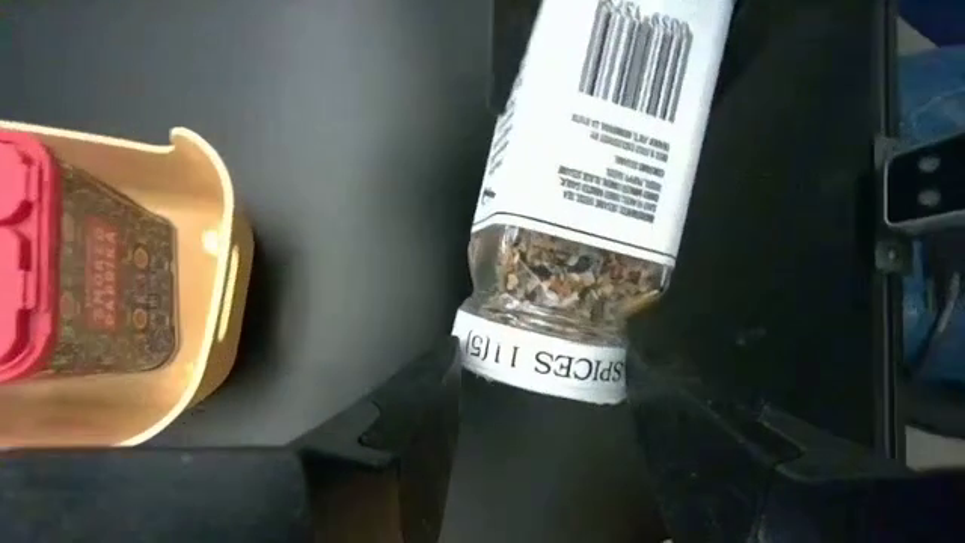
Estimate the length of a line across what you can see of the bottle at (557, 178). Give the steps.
Physical span ≈ 4.5 cm
Opposite edges: (487, 163), (686, 208)
Span in the image = √((686 - 487)² + (208 - 163)²) = 204 px
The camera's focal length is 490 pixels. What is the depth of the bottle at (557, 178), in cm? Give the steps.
Distance = focal length × physical span / span in the image = 490 × 4.5 / 204 = 10.8 cm
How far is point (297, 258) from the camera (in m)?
0.216
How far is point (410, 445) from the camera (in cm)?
6.6
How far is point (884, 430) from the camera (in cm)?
25.5
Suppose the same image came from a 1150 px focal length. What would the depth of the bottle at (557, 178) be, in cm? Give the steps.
Distance = focal length × physical span / span in the image = 1150 × 4.5 / 204 = 25.4 cm
